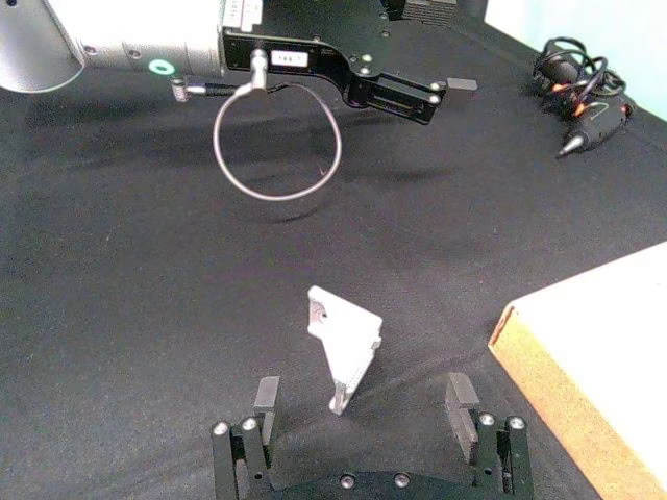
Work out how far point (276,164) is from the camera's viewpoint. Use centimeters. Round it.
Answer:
34
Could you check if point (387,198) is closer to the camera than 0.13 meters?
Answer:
nope
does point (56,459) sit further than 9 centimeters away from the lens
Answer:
yep
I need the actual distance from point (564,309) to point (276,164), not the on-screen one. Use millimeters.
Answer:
234
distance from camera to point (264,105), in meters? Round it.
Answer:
0.40
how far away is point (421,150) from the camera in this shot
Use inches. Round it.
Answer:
14
